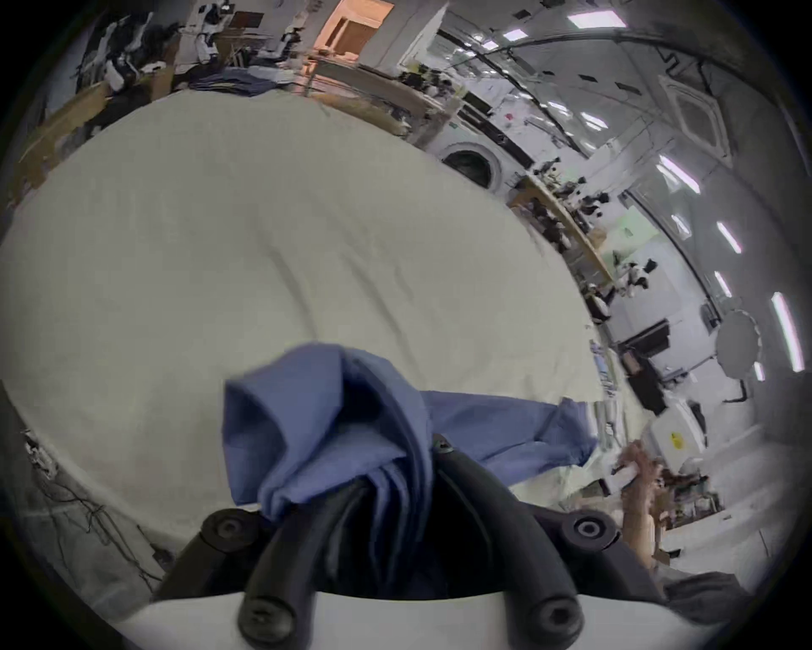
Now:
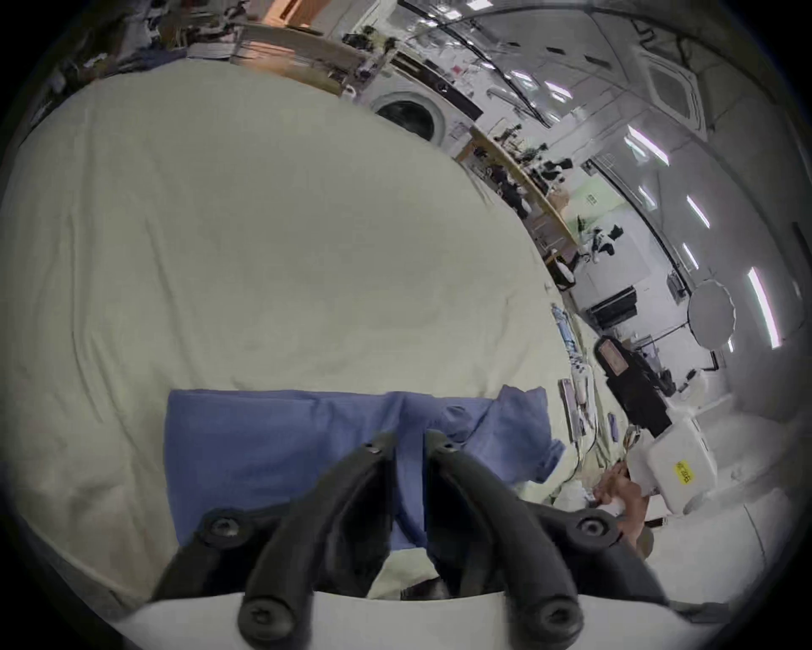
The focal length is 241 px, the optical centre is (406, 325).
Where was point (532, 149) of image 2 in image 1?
[571, 183]
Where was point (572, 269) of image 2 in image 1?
[608, 303]
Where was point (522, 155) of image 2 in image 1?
[562, 188]
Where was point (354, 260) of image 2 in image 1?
[479, 312]
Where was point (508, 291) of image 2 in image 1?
[559, 331]
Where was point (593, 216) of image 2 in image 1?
[628, 249]
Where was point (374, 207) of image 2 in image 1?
[479, 270]
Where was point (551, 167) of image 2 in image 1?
[589, 202]
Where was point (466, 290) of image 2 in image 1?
[535, 331]
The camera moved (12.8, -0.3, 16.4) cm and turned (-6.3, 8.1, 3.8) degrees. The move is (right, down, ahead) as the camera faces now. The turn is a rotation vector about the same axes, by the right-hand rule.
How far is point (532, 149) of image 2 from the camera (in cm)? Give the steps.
Match in image 1: (571, 183)
Lens distortion: too large to triangulate
Estimated depth: about 390.2 cm
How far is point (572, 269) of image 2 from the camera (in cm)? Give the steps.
Match in image 1: (608, 303)
Lens distortion: too large to triangulate
Estimated depth: about 351.7 cm
